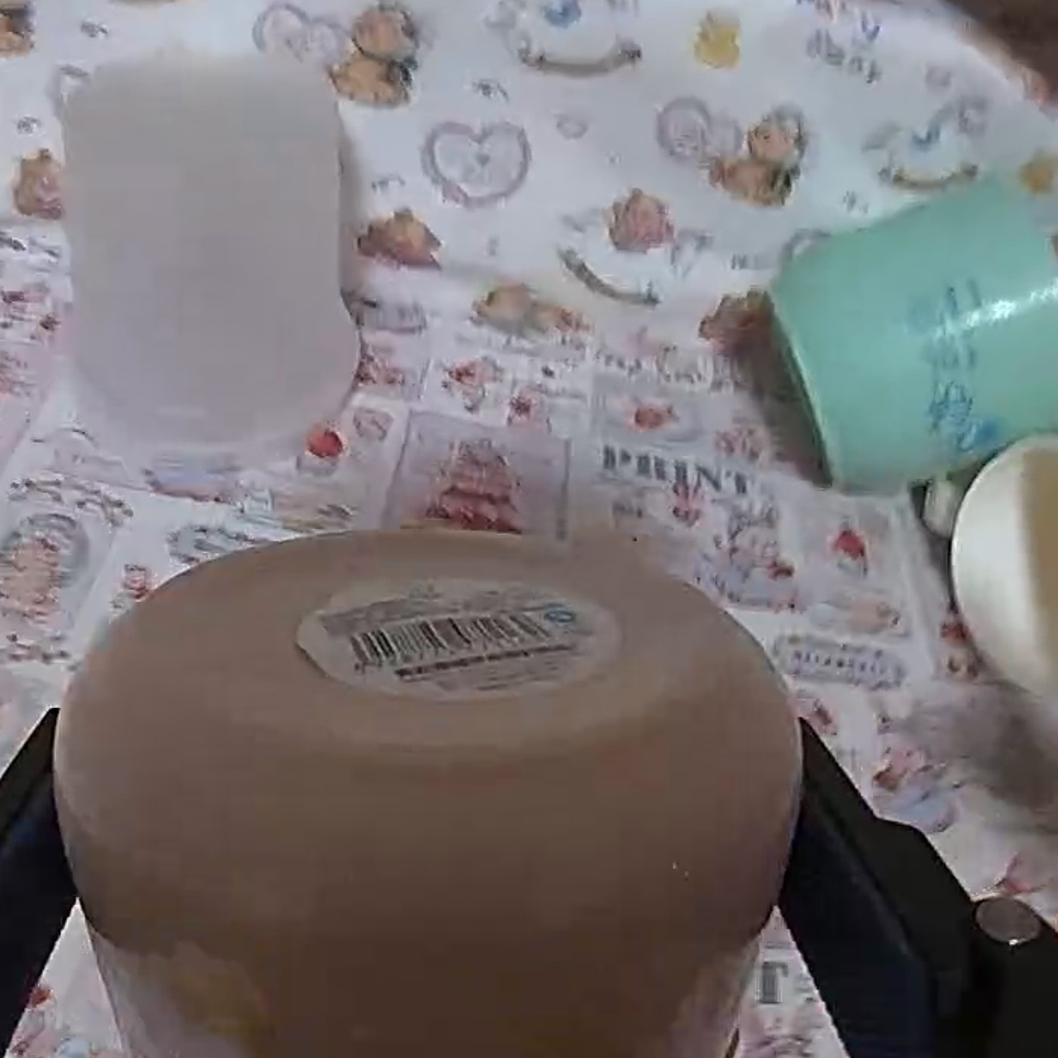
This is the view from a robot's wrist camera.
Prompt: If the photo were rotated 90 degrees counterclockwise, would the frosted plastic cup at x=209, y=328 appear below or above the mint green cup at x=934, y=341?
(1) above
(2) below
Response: (2) below

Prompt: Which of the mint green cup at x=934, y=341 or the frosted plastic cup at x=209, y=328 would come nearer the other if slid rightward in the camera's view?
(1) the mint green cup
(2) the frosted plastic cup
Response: (2) the frosted plastic cup

